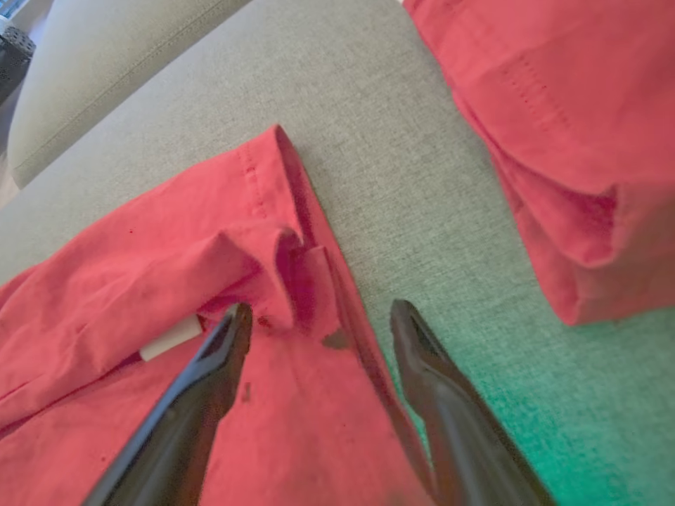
Operator: How far into the scene is the point at 152,384, counting from the camera (mm)? Tell me briefly.
Robot: The camera sees the point at 152,384 at a depth of 127 millimetres.
Operator: the depth at the point at 308,251 (mm)? Tell me briefly.
Robot: The point at 308,251 sits 123 millimetres from the camera.
Operator: How much distance lies between the point at 598,99 and the point at 507,336, point to point (mm)? Tell me briefly.
Robot: The point at 598,99 and the point at 507,336 sit about 64 millimetres from each other.
Operator: Report the point-to-point distance between the point at 152,384 and the point at 377,258. Report lengths in mm. Tell me briefly.
Robot: As the crow flies, the point at 152,384 to the point at 377,258 is 99 millimetres.
Operator: depth of the point at 377,258
Report lengths in mm. Tell me briefly.
Robot: In this image, the depth of the point at 377,258 is roughly 124 millimetres.
Operator: Along the viewing direction, how far away is the point at 598,99 (mm)? Tell me briefly.
Robot: The estimated depth of the point at 598,99 from the camera is 89 millimetres.
Operator: distance the point at 308,251 and the point at 243,19
Report lengths in mm. Tell me briefly.
Robot: A string stretched from the point at 308,251 to the point at 243,19 would measure 222 millimetres.
